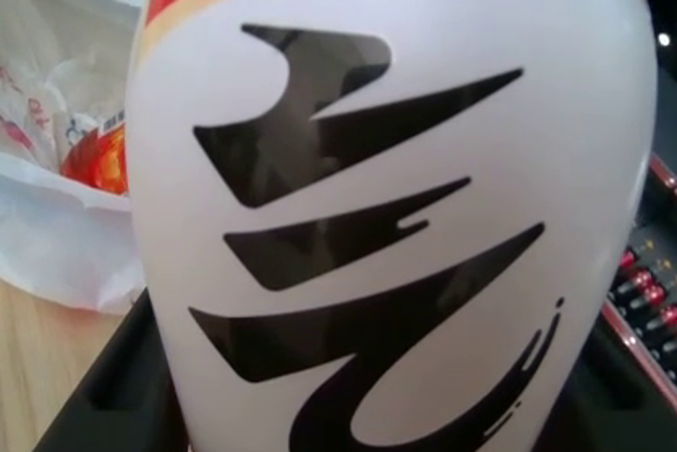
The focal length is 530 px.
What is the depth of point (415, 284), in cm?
6.0
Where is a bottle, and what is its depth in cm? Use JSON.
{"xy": [384, 200], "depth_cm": 5.6}
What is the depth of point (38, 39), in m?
0.380
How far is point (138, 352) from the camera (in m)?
0.091
